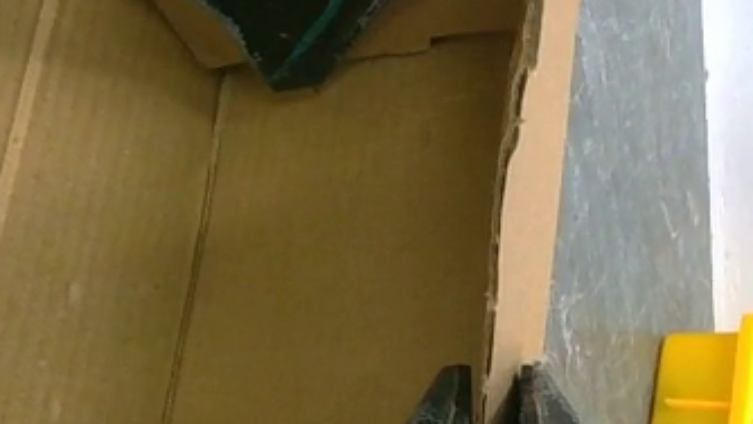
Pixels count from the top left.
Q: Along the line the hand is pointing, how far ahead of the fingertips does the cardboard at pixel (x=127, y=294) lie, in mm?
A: about 36mm
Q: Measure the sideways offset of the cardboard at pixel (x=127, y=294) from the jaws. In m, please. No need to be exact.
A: 0.08m to the left
